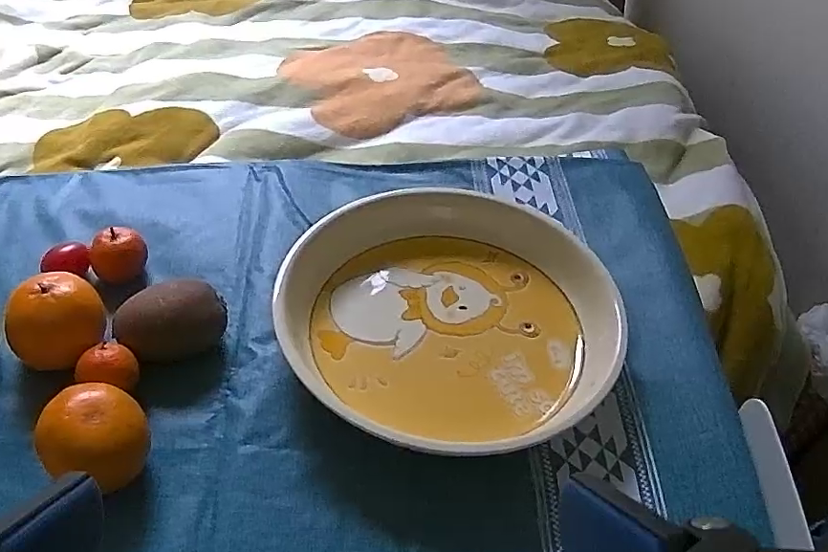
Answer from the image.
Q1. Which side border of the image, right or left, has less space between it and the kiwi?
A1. left

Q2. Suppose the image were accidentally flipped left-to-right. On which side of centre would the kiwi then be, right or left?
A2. right

